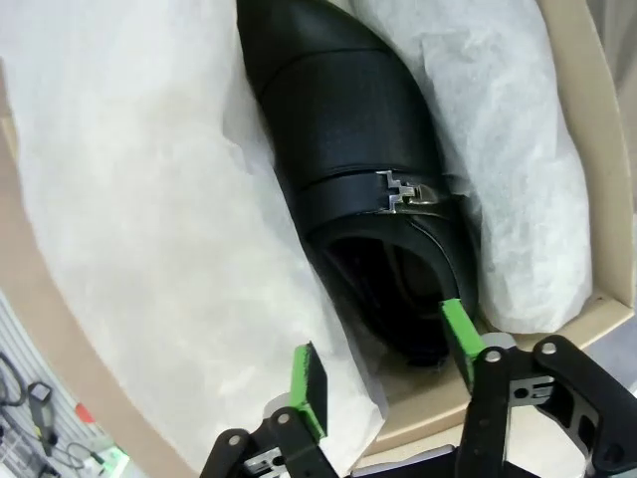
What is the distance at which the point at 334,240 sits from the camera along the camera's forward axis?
0.190m

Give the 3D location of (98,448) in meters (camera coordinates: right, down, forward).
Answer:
(-0.408, 0.372, 0.497)

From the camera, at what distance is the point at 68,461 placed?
1.664ft

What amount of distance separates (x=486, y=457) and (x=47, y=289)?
429 mm

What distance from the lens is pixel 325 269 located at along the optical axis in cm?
20.4

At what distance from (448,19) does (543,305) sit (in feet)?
0.607

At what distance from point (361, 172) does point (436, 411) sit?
0.515 feet

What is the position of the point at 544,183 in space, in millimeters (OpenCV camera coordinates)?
(128, -35, 178)

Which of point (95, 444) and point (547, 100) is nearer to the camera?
point (547, 100)

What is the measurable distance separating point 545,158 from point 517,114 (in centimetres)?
3.2

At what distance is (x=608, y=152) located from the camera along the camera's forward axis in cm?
17.5

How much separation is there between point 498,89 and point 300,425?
181 millimetres

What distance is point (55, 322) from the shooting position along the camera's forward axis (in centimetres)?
33.6

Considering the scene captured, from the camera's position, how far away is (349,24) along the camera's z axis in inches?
7.02

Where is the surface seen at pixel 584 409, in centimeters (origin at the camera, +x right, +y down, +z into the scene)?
(7.6, 4.7, 7.6)

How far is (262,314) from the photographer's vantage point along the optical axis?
18.0 cm

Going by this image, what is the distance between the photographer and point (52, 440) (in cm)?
50.1

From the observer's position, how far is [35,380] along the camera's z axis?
1.573 feet

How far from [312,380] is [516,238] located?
0.485 feet
